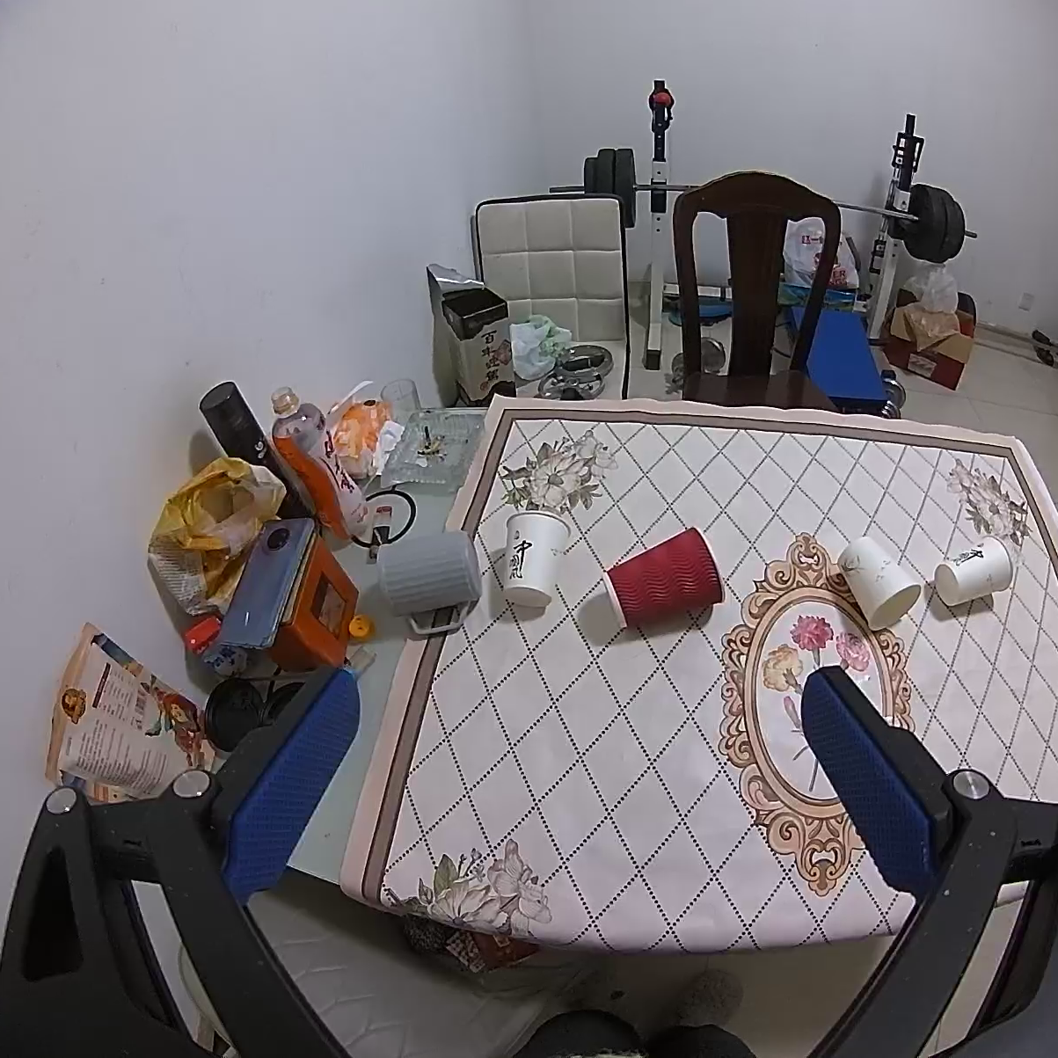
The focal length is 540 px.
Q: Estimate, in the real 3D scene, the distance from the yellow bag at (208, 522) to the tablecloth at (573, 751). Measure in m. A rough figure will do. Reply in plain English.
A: Going straight from the yellow bag at (208, 522) to the tablecloth at (573, 751) covers 0.46 m.
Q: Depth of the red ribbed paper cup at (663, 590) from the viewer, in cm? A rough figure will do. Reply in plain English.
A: Measured from the camera, the red ribbed paper cup at (663, 590) is 53 cm away.
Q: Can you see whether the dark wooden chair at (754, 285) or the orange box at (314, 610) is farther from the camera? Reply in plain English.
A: Comparing the orange box at (314, 610) and the dark wooden chair at (754, 285), the more distant object is the dark wooden chair.
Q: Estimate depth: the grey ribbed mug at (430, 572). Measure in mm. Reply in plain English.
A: The z-distance from the camera to the grey ribbed mug at (430, 572) is 549 mm.
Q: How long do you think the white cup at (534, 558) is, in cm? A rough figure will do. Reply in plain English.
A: Measured along its longest side, the white cup at (534, 558) is about 11 cm.
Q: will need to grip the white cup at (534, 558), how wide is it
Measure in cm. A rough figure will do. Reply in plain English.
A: The white cup at (534, 558) has a width of 6 cm.
